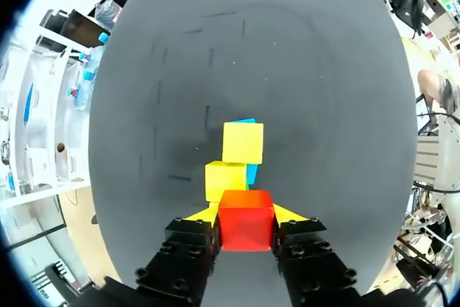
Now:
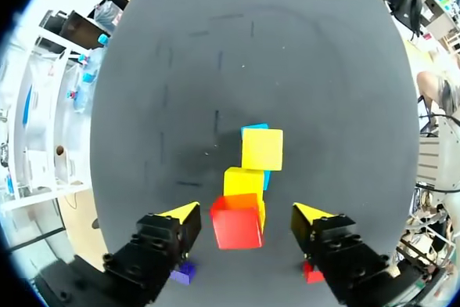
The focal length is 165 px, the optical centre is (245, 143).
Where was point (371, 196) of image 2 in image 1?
[364, 195]
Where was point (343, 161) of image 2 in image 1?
[334, 158]
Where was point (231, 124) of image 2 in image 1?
[221, 119]
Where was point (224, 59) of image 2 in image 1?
[216, 56]
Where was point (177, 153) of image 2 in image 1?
[169, 148]
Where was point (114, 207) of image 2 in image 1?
[111, 201]
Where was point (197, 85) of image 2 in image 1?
[189, 82]
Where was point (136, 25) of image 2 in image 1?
[133, 24]
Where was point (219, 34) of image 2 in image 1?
[211, 32]
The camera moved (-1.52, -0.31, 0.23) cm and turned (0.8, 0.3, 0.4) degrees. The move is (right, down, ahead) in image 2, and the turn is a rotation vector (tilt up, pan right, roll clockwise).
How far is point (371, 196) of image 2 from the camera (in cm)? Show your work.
Match in image 1: (364, 195)
Lens distortion: too large to triangulate
Depth by eye ≈ 19.7 cm
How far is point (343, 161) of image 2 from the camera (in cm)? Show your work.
Match in image 1: (334, 158)
Lens distortion: too large to triangulate
Depth by eye ≈ 20.1 cm
